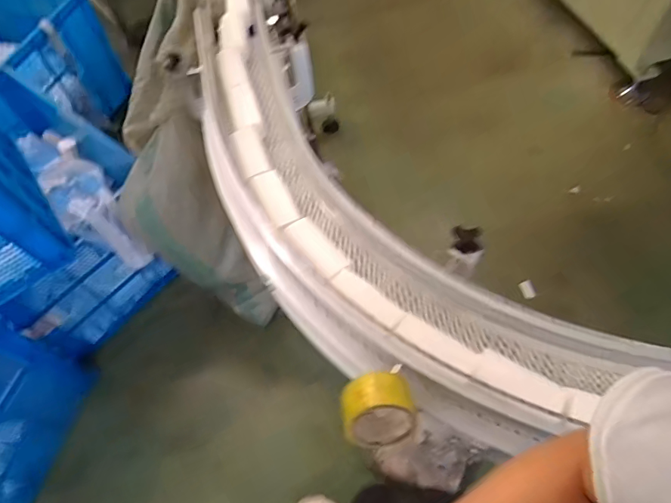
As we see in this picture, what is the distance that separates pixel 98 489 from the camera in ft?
4.34

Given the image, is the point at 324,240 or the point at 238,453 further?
the point at 238,453

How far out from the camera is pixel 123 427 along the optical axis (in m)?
1.40

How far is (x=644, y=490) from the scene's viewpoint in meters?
0.28

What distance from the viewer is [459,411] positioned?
63.7 cm

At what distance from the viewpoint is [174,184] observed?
40.64 inches

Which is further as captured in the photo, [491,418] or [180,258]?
[180,258]

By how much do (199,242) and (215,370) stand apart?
0.58m

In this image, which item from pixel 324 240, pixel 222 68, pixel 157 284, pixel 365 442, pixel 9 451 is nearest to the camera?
pixel 365 442

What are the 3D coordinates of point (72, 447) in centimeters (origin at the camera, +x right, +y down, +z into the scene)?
(-80.2, 59.7, 138.9)

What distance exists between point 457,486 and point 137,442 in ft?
3.09

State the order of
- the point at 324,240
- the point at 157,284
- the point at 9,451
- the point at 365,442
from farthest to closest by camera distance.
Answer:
the point at 157,284 → the point at 9,451 → the point at 324,240 → the point at 365,442

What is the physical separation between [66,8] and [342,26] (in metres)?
1.20

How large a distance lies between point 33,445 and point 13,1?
1992 mm

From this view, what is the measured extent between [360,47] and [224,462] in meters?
1.93

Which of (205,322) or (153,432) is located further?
(205,322)

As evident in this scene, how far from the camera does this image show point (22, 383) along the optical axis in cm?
130.3

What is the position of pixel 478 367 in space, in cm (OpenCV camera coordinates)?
(19.5, 15.8, 62.2)

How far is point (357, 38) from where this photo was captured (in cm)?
224.2

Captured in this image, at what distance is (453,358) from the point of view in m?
0.64

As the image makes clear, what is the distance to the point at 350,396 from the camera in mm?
598

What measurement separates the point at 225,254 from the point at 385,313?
0.69 meters

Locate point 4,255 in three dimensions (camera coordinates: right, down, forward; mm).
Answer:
(-771, 10, 1061)
